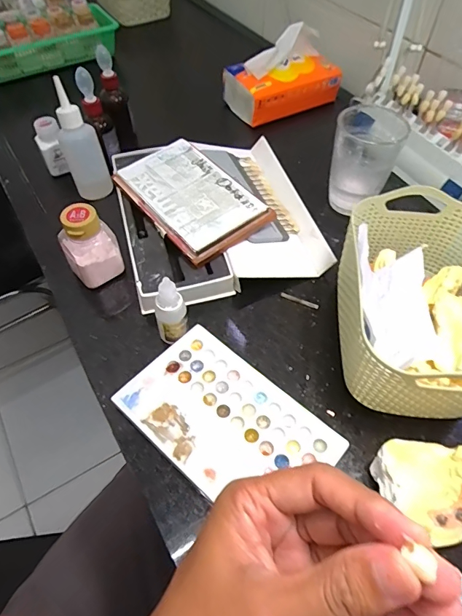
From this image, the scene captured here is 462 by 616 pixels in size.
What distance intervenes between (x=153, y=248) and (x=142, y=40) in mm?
735

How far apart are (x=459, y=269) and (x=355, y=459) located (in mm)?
178

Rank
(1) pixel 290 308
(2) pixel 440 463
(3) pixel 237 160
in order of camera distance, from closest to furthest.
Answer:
(2) pixel 440 463 < (1) pixel 290 308 < (3) pixel 237 160

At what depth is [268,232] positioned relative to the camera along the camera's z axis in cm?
40.0

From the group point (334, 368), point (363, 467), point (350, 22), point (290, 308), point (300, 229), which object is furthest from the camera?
point (350, 22)

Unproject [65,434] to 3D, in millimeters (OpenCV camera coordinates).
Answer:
(-506, 387, 1242)

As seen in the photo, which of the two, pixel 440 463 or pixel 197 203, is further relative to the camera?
pixel 197 203

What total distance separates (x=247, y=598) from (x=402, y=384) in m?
0.161

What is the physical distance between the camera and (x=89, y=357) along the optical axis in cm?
34.0

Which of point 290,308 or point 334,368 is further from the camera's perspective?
point 290,308

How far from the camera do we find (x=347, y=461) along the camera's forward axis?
0.969ft

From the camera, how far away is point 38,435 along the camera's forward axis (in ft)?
3.942

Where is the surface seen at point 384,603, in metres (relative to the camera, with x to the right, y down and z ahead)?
(0.052, 0.100, 0.137)

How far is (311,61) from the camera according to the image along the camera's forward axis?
25.71 inches

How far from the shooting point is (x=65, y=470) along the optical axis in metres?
1.253

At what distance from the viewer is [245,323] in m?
0.363

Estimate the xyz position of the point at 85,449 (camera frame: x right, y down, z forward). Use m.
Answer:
(-0.458, 0.447, 1.278)

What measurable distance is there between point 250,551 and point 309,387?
6.82 inches

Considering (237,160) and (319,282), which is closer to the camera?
(319,282)

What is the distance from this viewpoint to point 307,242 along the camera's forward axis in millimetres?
412

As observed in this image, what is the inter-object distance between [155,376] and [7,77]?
2.364 feet

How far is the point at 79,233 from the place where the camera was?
0.335 meters
